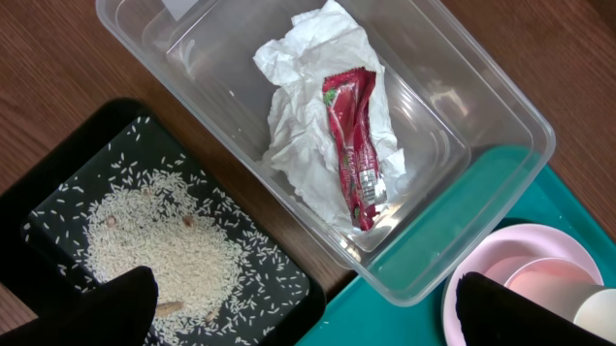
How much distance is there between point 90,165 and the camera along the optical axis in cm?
30.2

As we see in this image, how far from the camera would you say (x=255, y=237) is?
12.55 inches

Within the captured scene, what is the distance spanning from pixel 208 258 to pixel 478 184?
0.286 meters

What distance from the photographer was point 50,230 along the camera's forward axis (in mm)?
299

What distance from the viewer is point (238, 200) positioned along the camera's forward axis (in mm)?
320

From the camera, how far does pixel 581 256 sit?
0.344 meters

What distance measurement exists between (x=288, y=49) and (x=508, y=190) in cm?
23.0

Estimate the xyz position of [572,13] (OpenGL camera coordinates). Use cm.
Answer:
(30.8, 18.6, -36.2)

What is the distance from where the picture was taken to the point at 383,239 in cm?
33.1

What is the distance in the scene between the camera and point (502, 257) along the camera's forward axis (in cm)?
34.2

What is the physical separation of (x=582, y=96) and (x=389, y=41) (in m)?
0.245

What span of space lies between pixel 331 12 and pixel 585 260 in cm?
38.4

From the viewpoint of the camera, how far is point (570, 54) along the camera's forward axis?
362mm

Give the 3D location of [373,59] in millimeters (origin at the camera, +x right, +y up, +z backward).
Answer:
(60, 103, -286)

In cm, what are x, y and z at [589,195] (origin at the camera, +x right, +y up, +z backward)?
(33.0, -2.6, -36.4)

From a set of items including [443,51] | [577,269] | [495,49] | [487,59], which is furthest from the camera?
[495,49]

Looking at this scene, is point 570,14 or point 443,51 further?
point 570,14

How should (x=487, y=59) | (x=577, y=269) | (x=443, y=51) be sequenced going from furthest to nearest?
(x=577, y=269)
(x=443, y=51)
(x=487, y=59)

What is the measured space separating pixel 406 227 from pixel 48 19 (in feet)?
1.349

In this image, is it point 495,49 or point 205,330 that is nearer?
point 205,330

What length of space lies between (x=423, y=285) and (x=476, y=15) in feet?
1.000

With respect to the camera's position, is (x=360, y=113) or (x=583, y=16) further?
(x=583, y=16)

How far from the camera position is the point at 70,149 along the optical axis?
0.292 m
